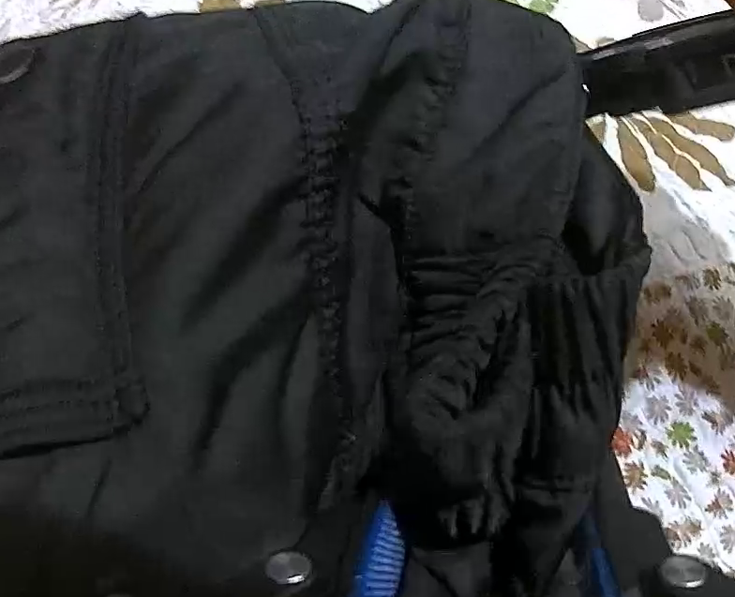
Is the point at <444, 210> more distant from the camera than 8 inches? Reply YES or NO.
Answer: NO.
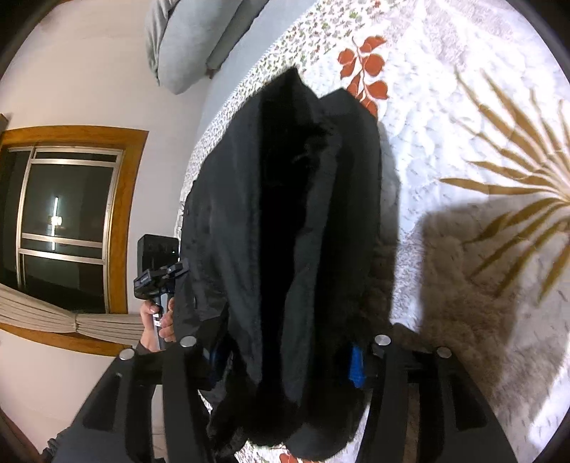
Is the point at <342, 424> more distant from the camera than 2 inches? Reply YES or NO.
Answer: YES.
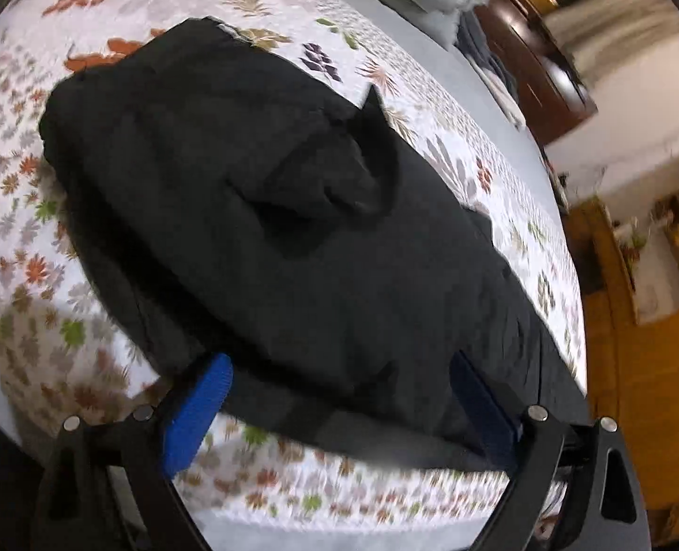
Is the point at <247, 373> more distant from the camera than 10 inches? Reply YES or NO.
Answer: NO.
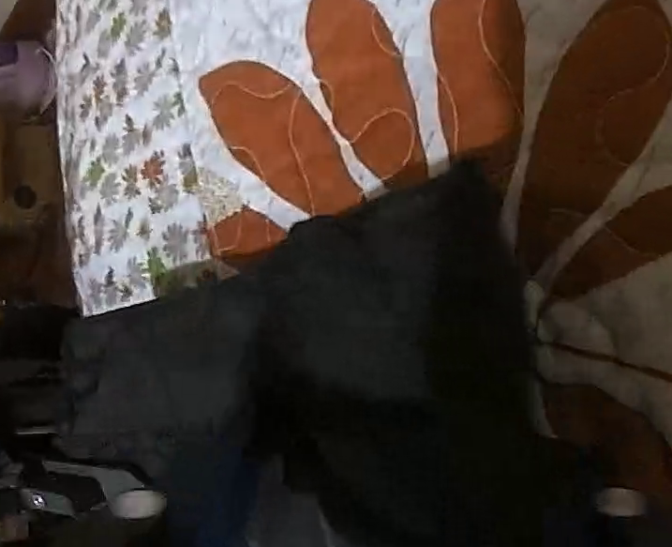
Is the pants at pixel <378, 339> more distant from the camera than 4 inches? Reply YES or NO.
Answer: YES.
